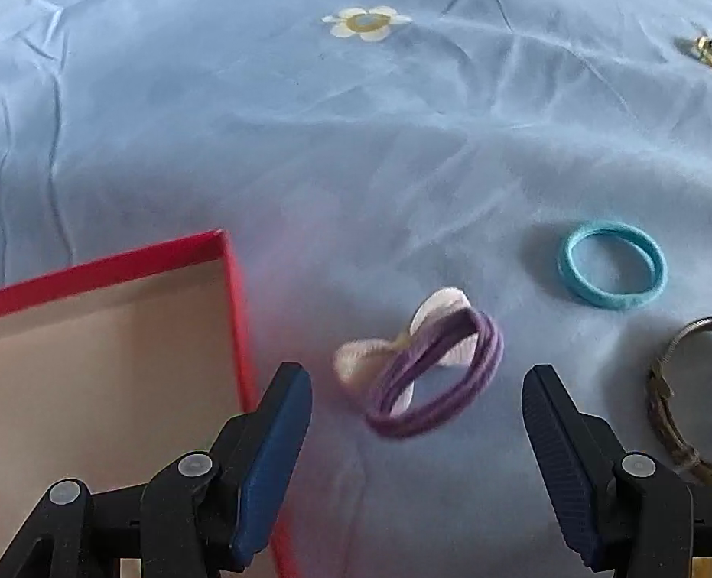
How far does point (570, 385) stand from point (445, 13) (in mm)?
215

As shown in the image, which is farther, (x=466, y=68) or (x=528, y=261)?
(x=466, y=68)

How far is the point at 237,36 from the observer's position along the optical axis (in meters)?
0.24

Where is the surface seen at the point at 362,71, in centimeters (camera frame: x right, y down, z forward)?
(0.1, -10.7, 21.5)

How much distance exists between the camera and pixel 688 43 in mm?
215

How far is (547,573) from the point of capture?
0.369 feet

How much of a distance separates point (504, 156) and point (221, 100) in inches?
5.53

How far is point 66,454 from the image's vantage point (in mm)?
148

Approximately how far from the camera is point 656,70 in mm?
192

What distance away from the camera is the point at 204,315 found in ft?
0.55

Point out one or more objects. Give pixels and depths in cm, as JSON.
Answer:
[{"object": "white bow", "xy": [431, 375], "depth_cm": 15.0}, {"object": "shallow red cardboard box", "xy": [56, 333], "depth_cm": 17.2}]

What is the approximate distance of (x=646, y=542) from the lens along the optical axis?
5.4 centimetres

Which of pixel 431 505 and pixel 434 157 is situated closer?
pixel 431 505

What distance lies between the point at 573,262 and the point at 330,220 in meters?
0.09

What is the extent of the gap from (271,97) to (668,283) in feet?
0.63

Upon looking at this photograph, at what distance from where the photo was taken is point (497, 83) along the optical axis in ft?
0.66

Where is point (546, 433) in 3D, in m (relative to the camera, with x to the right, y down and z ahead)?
(0.040, 0.032, 0.093)
